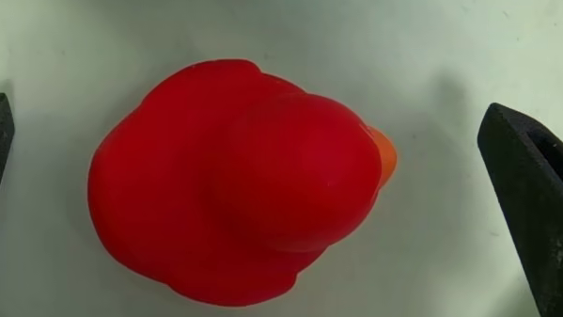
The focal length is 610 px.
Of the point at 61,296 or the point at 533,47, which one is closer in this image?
the point at 61,296

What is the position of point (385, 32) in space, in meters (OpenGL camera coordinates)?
(0.023, 0.029, -0.144)

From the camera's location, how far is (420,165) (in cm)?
14.5

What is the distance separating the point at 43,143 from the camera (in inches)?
4.79

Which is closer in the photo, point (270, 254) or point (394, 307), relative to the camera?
point (270, 254)

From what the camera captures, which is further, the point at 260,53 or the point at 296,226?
the point at 260,53

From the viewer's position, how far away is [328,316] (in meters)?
0.137

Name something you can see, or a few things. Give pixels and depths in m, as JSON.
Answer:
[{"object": "red rubber duck", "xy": [235, 180], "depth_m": 0.101}]

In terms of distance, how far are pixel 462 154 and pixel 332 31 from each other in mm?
41

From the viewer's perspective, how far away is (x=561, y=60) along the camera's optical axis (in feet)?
0.512

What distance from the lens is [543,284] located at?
0.334 ft

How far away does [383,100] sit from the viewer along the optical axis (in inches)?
5.63

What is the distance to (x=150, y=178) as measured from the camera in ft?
0.352

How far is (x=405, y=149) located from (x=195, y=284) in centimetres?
6.0

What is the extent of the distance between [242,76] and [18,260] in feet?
0.194

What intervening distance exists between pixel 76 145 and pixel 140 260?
0.103ft

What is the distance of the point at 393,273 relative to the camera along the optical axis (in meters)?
0.141

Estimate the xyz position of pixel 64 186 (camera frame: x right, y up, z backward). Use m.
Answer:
(-0.045, -0.006, -0.122)
